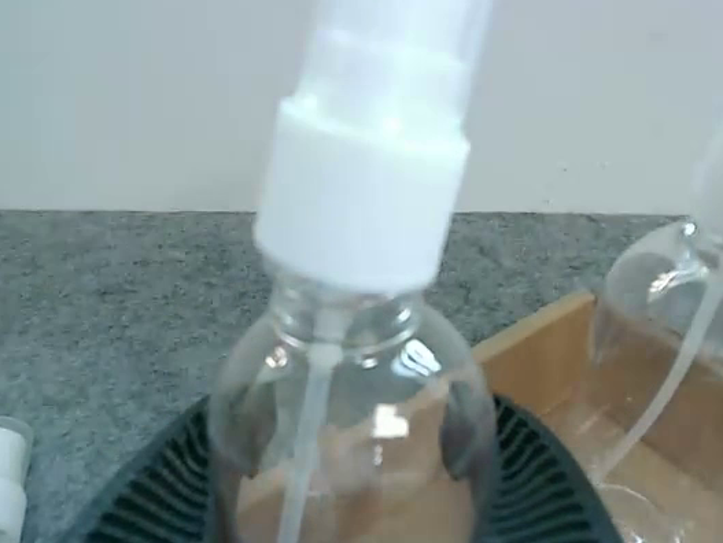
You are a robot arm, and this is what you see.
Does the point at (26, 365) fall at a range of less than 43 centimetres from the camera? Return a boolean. true
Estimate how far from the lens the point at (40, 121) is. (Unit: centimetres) That's 29.6 centimetres.
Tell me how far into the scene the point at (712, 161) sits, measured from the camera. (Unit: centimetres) Roughly 10.0 centimetres from the viewpoint.
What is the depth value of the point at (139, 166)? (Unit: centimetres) I'd say 30.7 centimetres.
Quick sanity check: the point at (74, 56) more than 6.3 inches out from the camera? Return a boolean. true
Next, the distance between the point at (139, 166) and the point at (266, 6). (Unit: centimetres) 10.3 centimetres or so.
